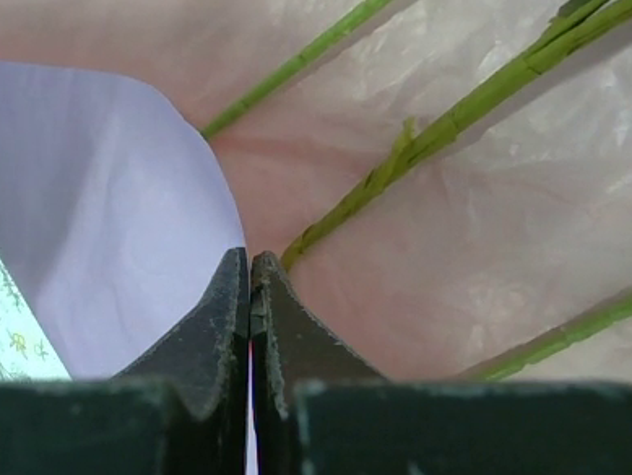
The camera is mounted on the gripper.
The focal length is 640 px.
- Give me the depth of the spot at pixel <171, 111>. Report lengths in inches. Leave out the unit.
= 9
- Which is the more faraway one, the spot at pixel <226, 150> or the spot at pixel <523, 212>?
= spot at pixel <226, 150>
- How far is the spot at pixel <171, 111> from the spot at pixel <558, 196> in inches? Leave out the unit.
= 5
- camera distance: the spot at pixel <54, 278> less than the spot at pixel <558, 196>?
= no
